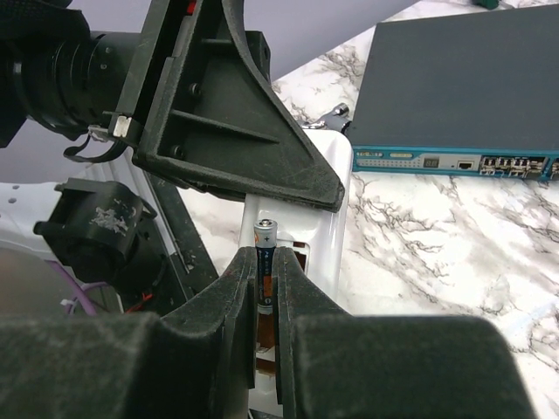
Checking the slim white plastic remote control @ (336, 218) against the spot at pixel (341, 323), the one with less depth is the spot at pixel (341, 323).
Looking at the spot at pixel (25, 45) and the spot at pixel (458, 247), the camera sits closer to the spot at pixel (25, 45).
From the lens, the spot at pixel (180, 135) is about 15 centimeters away.
